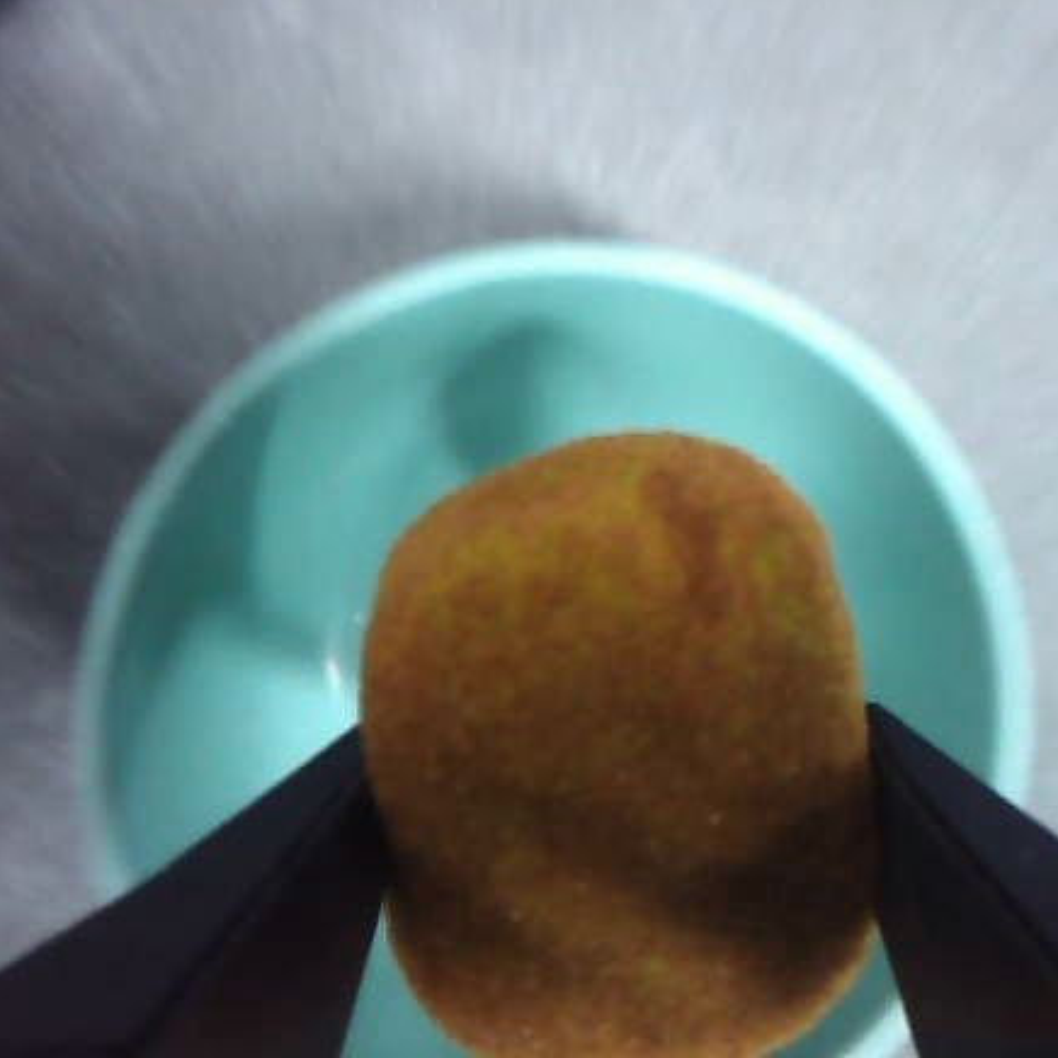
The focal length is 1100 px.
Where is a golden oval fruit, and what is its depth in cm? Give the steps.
Pixel: (612, 729)
Edges: (367, 760), (866, 735)
Size in the image = √((866 - 367)² + (760 - 735)²) = 500 px
Physical size ≈ 4.8 cm
Distance from the camera = focal length × physical size / size in the image = 1100 × 4.8 / 500 = 10.6 cm
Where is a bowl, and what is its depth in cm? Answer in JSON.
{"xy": [200, 695], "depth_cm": 16.0}
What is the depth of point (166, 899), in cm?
8.4
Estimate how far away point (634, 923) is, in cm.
10.0
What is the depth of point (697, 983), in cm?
10.1
